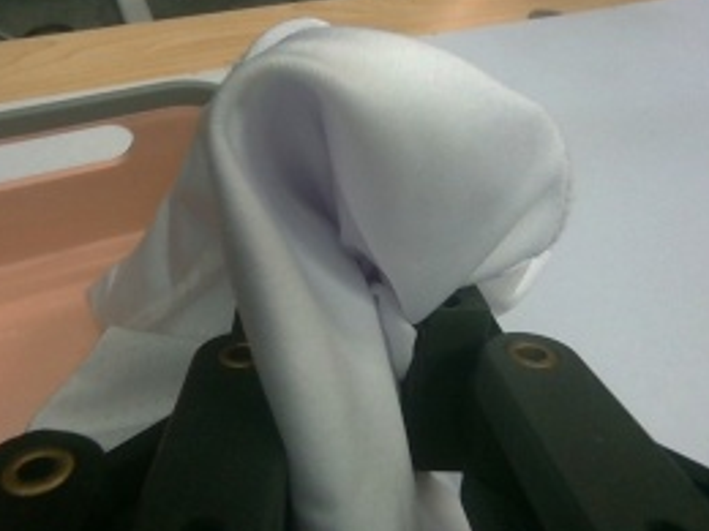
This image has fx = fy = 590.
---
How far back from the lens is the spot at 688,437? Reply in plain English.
The camera is 31 cm from the spot at 688,437.

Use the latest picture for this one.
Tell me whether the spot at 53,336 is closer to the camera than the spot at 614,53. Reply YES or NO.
YES

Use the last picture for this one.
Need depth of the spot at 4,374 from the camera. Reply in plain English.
The depth is 25 cm.

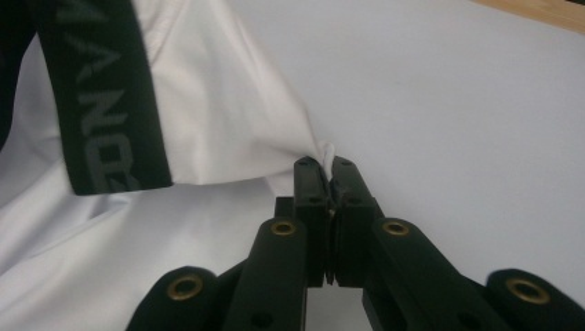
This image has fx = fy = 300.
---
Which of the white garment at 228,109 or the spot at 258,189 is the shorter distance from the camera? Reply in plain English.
The white garment at 228,109, I think.

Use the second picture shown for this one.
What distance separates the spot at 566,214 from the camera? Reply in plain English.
Roughly 17 cm.

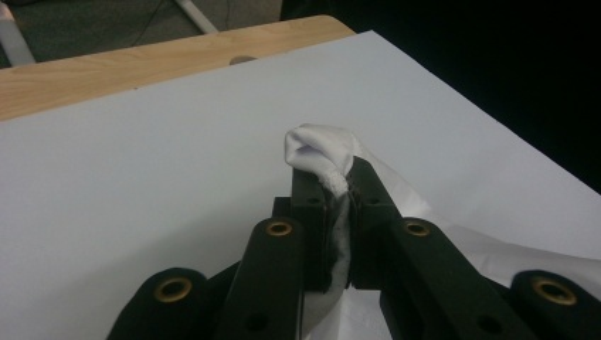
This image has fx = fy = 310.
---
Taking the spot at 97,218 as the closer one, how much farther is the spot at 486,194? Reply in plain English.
Roughly 12 cm.

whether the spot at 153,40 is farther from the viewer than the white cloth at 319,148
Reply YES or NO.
YES

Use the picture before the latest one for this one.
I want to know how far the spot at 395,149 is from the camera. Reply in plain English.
19 cm from the camera.

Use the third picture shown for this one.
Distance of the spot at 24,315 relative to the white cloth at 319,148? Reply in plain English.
~20 cm

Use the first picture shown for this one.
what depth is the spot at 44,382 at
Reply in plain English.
Approximately 25 cm.

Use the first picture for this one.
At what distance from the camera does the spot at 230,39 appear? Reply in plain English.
I'd say 46 cm.

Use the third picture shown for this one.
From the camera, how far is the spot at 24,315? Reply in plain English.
Estimated at 18 cm.

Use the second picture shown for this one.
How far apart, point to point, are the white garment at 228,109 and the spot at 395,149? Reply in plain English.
approx 12 cm

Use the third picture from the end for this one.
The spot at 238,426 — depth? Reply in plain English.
Its depth is about 6 cm.

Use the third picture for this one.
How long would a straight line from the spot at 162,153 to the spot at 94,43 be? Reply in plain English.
Close to 132 cm.

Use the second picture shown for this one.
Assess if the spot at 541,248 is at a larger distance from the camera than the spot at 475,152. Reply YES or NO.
NO

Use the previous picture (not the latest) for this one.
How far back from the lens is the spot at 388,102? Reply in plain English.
It's about 22 cm away.

